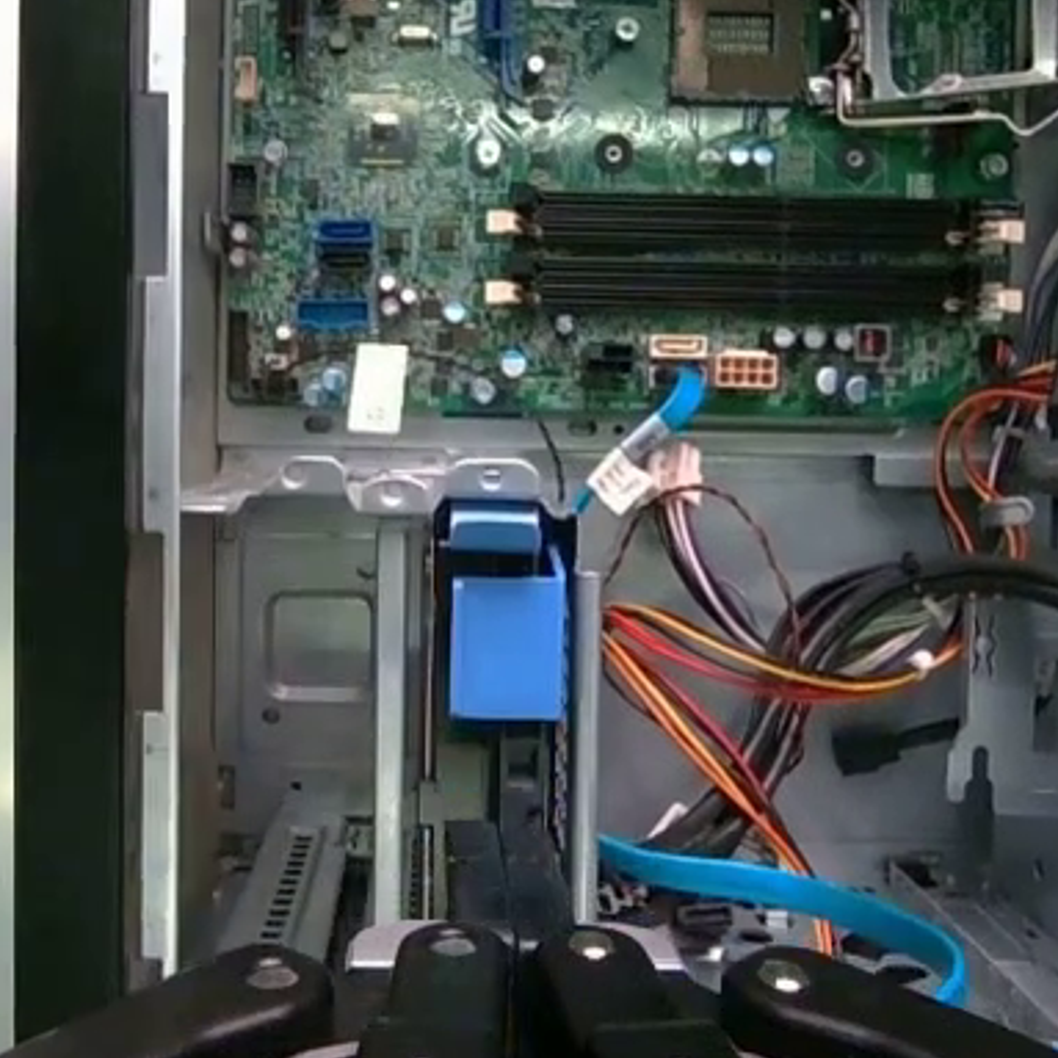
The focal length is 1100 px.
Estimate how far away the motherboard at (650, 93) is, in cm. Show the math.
Physical span ≈ 22.7 cm
Endpoints: (229, 88), (983, 97)
Span in the image = √((983 − 229)² + (97 − 88)²) = 754 px
Distance from the camera = focal length × physical span / span in the image = 1100 × 22.7 / 754 = 33.1 cm
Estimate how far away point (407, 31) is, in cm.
33.3
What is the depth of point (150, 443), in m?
0.190
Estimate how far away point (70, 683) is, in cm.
18.5
